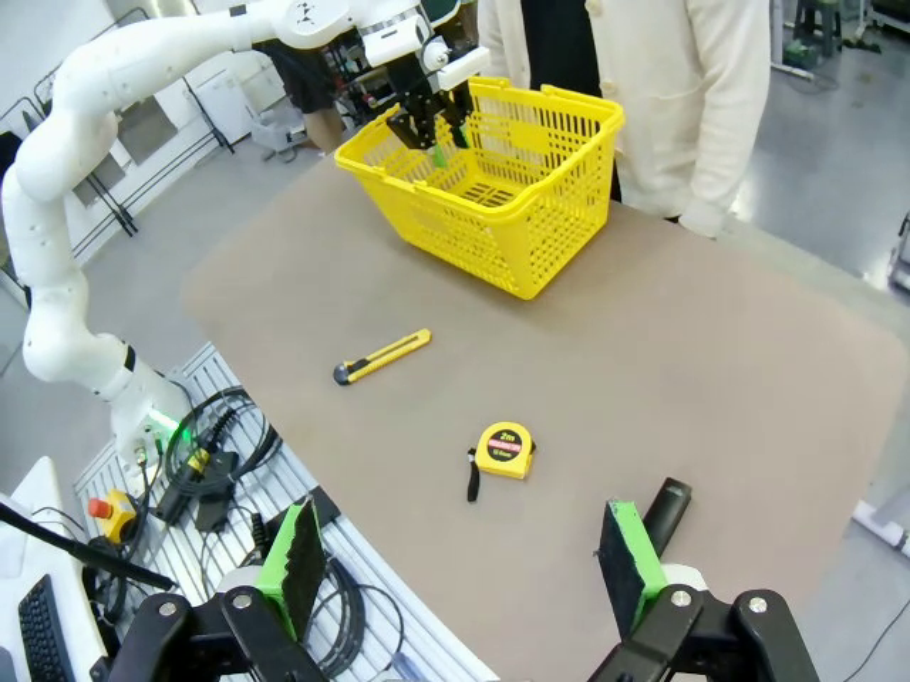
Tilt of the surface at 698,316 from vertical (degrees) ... 90°
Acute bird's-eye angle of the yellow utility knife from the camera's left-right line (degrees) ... 19°
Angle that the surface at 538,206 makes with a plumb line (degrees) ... 14°
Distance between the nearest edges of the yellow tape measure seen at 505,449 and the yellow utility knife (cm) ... 17.5 centimeters
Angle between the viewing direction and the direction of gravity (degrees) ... 41°
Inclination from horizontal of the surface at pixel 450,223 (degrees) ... 82°
